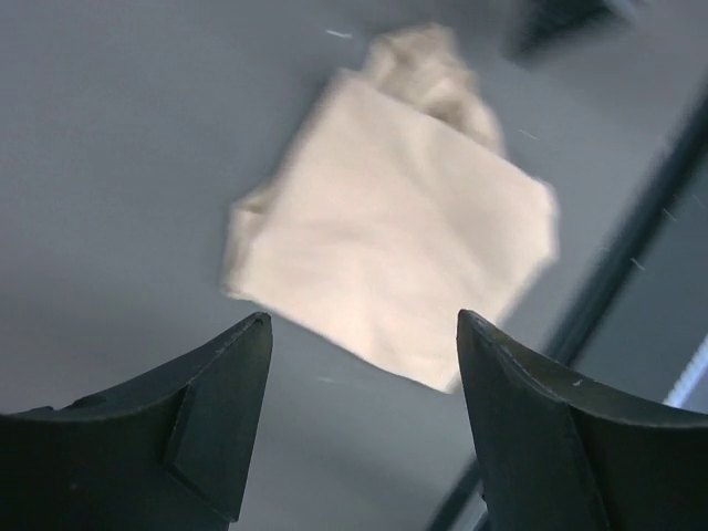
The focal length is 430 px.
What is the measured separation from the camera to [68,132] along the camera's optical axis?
1.042 feet

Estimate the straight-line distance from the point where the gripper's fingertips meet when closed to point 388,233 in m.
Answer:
0.20

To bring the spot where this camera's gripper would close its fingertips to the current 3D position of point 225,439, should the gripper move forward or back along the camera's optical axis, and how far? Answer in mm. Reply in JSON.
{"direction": "back", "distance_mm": 46}

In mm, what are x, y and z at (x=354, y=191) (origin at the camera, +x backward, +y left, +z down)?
(-336, 4, -58)

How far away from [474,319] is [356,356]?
259 millimetres

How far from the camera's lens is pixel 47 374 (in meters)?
0.34

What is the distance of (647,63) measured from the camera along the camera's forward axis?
1.243 feet

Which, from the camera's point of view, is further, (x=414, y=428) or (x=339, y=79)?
(x=414, y=428)

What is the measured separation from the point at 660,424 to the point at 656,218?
1.451ft

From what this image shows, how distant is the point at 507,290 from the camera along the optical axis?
0.36 meters

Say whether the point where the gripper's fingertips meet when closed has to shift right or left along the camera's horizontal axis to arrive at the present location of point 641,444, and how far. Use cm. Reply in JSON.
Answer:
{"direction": "right", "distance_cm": 3.2}

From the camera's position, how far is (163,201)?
0.34 m

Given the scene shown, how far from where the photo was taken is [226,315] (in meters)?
0.36

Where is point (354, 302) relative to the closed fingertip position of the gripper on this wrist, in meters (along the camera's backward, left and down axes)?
(-0.214, 0.005, 0.011)

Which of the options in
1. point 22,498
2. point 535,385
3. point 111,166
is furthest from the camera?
point 111,166

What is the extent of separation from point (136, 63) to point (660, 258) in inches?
19.15

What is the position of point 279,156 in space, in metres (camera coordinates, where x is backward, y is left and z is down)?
(-0.344, 0.064, -0.087)

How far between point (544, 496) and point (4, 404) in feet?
1.38

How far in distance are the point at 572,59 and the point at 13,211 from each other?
1.528 feet

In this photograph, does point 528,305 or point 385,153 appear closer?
point 385,153

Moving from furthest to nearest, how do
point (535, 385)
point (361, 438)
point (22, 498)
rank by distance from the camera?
1. point (361, 438)
2. point (535, 385)
3. point (22, 498)

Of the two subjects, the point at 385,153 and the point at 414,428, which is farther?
the point at 414,428

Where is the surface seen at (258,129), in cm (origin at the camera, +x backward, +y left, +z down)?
(-33.8, 7.9, -10.7)

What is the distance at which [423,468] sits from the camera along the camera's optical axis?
0.41 meters

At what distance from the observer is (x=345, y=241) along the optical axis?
339mm

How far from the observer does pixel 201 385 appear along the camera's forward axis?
8.9cm

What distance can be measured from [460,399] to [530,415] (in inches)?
13.49
